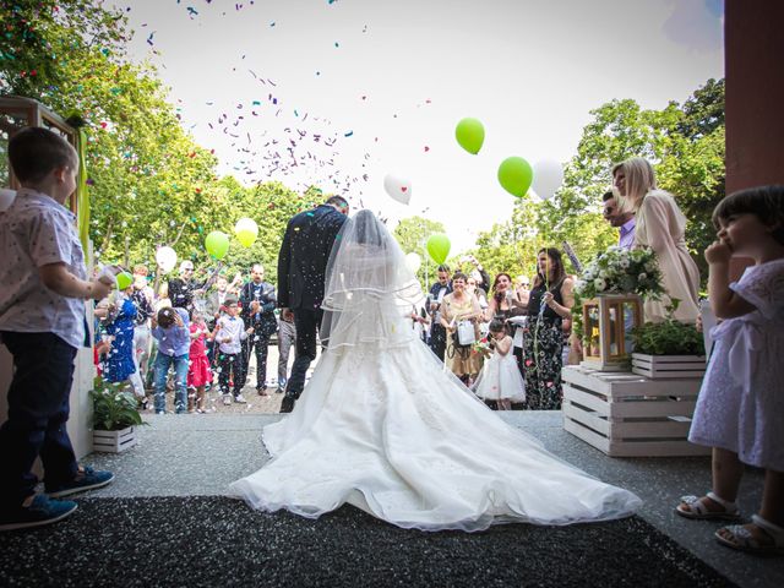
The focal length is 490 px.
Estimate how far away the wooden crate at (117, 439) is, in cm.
331.4
